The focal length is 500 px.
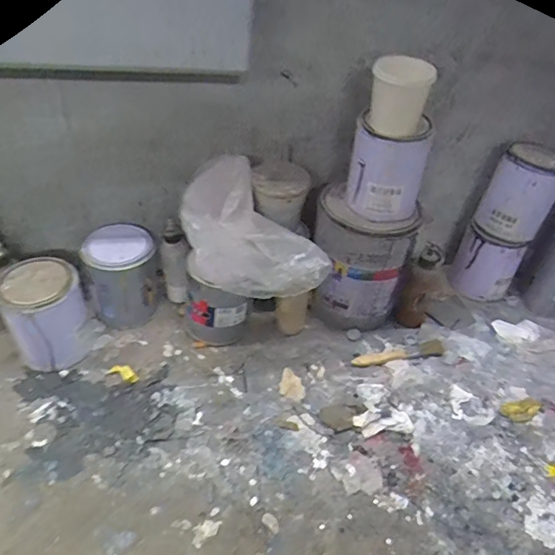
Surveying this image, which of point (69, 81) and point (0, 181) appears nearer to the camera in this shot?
point (69, 81)

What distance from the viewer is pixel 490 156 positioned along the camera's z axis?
804mm

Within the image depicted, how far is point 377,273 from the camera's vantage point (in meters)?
0.767

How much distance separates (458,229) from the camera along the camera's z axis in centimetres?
96.3

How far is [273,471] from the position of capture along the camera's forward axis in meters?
0.648

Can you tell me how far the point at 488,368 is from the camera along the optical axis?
2.623 ft

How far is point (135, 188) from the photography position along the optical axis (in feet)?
2.625

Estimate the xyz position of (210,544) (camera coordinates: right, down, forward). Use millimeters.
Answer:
(-77, 306, 578)

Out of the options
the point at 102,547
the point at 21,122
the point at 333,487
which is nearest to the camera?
the point at 102,547

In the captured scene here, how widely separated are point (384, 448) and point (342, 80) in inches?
20.34

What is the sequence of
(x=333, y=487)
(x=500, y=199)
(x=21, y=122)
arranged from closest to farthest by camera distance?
(x=333, y=487) < (x=21, y=122) < (x=500, y=199)

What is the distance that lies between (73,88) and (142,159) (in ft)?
0.453

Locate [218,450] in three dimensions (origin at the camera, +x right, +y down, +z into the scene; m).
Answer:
(-0.079, 0.230, 0.669)

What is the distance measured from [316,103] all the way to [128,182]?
0.316m

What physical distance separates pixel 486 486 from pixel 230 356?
0.394m

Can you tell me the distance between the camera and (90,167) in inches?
29.95

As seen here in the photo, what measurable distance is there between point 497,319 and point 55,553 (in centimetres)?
74.1

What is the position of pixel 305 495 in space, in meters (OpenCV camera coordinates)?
(0.034, 0.272, 0.628)

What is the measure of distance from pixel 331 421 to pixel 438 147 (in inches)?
19.34

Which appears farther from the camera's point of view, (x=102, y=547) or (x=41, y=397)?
(x=41, y=397)

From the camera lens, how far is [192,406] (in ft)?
2.340

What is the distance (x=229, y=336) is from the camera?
2.632 feet
